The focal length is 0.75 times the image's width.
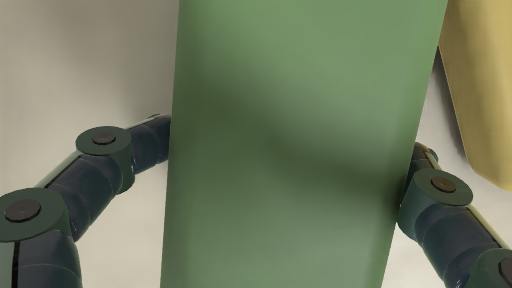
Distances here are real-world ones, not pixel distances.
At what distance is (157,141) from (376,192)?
47 mm

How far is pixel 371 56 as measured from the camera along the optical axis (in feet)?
0.233

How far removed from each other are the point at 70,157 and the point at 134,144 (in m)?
0.012

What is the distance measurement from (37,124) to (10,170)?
0.021 meters

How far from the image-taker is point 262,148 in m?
0.076

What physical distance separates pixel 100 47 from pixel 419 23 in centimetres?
10.3

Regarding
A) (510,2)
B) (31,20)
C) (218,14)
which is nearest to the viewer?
(218,14)

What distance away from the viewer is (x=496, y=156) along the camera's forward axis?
116mm

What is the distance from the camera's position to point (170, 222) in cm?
8.3

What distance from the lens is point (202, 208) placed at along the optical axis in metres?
0.079

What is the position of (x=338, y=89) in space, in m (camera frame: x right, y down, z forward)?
(0.016, -0.010, 0.073)

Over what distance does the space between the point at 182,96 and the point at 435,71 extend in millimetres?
96

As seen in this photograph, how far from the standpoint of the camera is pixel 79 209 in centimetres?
6.4

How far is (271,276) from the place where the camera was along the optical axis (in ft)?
0.272

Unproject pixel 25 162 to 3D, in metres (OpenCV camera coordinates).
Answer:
(-0.085, 0.007, 0.142)

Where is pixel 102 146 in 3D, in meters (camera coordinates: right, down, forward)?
(-0.030, 0.000, 0.075)

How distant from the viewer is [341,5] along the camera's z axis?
6.9 cm

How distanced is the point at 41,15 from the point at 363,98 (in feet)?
0.369

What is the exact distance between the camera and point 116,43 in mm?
131

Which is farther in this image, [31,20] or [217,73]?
[31,20]

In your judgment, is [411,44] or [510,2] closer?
[411,44]

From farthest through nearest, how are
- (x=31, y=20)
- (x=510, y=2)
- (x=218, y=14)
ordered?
(x=31, y=20) > (x=510, y=2) > (x=218, y=14)
